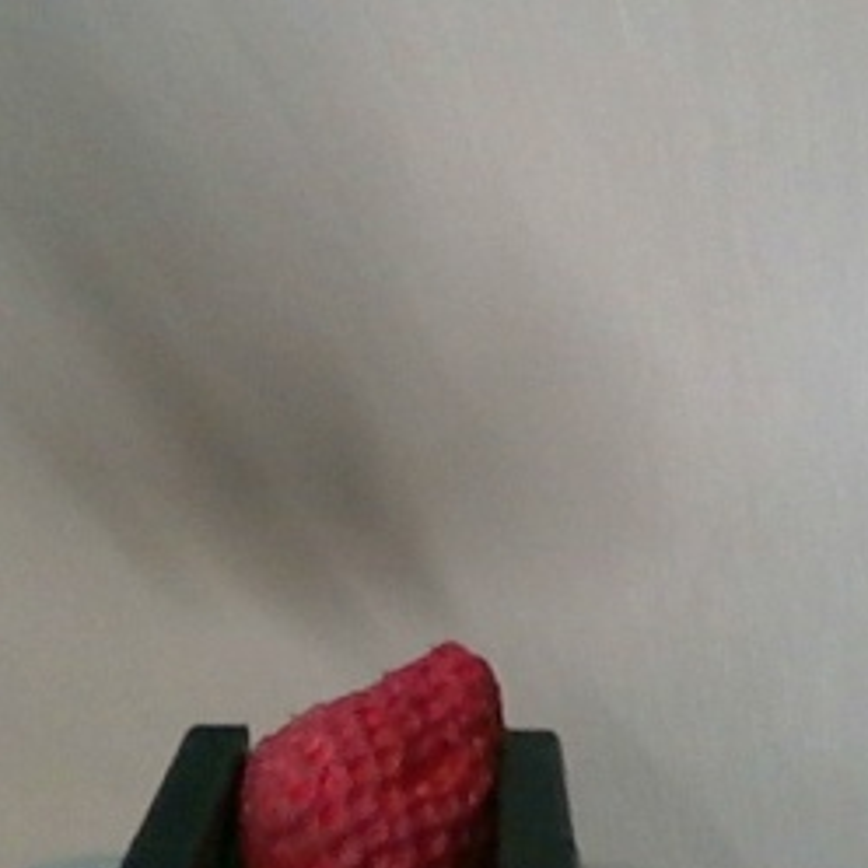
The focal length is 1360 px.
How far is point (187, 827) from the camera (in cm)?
13.6
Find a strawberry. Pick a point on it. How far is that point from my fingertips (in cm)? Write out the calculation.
Where the fingertips would meet: at (370, 860), depth ≈ 16.4 cm
Strawberry: at (369, 796), depth ≈ 13.6 cm
Forward = object depth - fingertip depth = 13.6 - 16.4 = -2.8 cm
Right of the fingertips ≈ 0.2 cm
Down from the fingertips ≈ -1.7 cm
Distance = sqrt(forward^2 + right^2 + down^2) = sqrt((-2.8)^2 + 0.2^2 + (-1.7)^2) = 3.3 cm
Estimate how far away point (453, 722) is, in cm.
14.5
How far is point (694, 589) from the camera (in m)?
0.20
